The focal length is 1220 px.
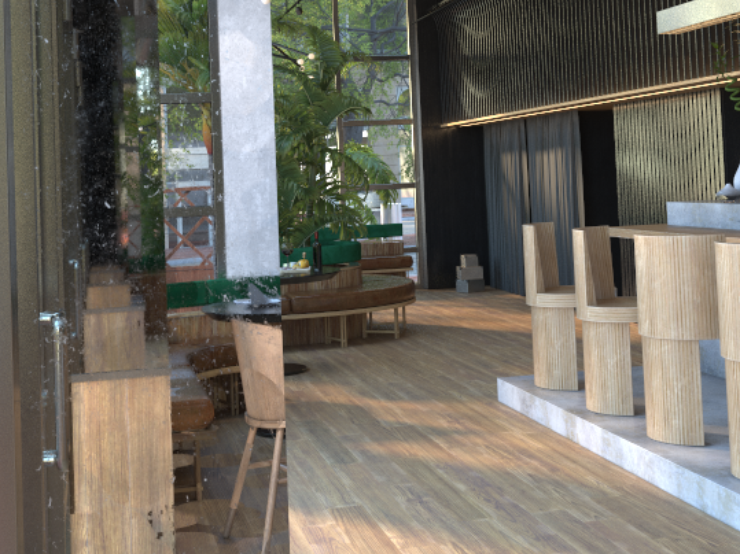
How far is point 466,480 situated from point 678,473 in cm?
102

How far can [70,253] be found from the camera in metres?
1.77

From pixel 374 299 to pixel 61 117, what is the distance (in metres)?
8.89

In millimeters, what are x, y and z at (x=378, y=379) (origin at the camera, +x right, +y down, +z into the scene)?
(61, 718, 8885)

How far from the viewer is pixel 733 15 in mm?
7064

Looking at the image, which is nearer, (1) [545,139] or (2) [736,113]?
(2) [736,113]

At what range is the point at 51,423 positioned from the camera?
178cm

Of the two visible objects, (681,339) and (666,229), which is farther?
(666,229)

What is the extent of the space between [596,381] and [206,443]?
499 cm

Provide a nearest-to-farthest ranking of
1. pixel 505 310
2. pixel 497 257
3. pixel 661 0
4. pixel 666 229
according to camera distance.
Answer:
pixel 666 229, pixel 661 0, pixel 505 310, pixel 497 257

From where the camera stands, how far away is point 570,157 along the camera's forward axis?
12329 mm

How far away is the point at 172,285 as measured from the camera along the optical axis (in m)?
1.80

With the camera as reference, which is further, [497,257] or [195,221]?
[497,257]

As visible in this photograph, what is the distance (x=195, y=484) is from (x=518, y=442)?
16.4 feet

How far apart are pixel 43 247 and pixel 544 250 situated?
608cm

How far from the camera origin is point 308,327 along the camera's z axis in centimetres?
1088

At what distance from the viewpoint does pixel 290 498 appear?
5.75m

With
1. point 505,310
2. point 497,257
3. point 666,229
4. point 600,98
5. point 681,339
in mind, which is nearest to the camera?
point 681,339

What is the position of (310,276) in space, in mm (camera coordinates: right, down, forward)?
(-428, -11, 8943)

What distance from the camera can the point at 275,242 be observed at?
183 centimetres

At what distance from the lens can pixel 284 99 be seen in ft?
35.6

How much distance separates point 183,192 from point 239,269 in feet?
0.46

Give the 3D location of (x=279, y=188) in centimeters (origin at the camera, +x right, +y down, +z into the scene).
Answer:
(-83, -81, 1112)
